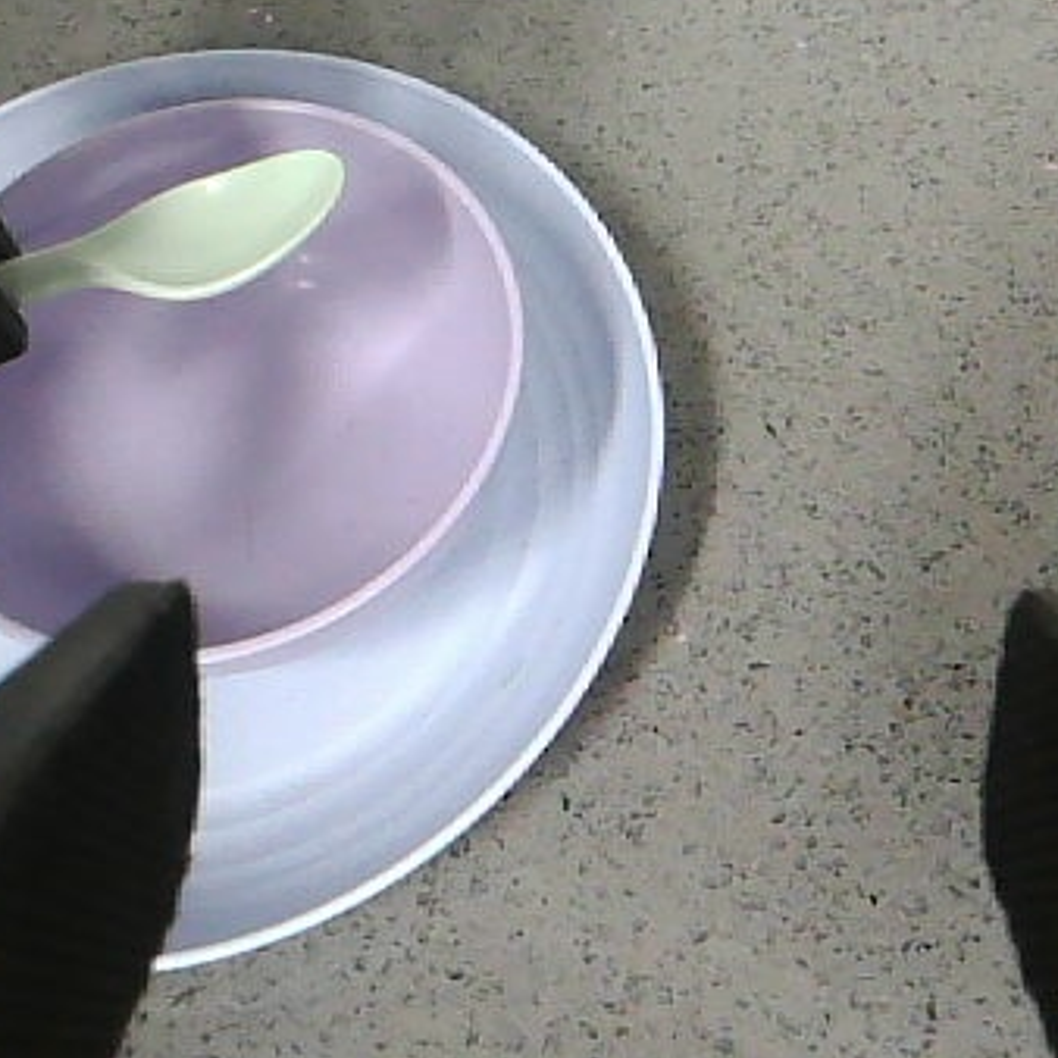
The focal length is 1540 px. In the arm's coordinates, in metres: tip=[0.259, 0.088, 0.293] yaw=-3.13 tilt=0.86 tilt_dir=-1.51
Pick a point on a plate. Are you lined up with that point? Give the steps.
Plate: pixel (518, 649)
Where the gripper would land if lowered straight down: (647, 976)
Offset right in the image ~ -0.028 m
Offset up in the image ~ 0.064 m
Image right, in the arm's axes = (cos(yaw), sin(yaw)) = (cos(-3.13), sin(-3.13)) = (-1.000, -0.012)
Image up, in the arm's axes = (-sin(yaw), cos(yaw)) = (0.012, -1.000)
Move = offset right * image right + offset up * image up = -0.028 * (-1.000, -0.012) + 0.064 * (0.012, -1.000) = (0.029, -0.064) m
Goal = tip + move = (0.259, 0.088) + (0.029, -0.064) = (0.288, 0.024) m
Length of the move = sqrt(0.029**2 + (-0.064)**2) = 0.070 m
Lined up (within 0.02 m)? 0.070 >= 0.02, so no
